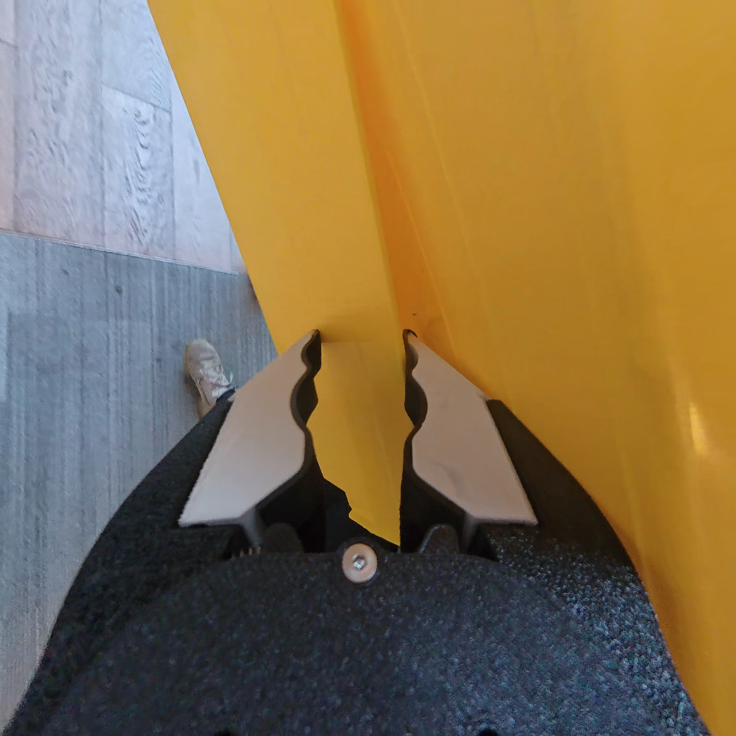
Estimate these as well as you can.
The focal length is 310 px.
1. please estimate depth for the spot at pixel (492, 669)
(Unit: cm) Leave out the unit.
4.1
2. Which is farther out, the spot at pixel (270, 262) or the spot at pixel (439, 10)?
spot at pixel (270, 262)
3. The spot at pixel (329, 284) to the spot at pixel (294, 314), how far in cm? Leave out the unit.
3.7
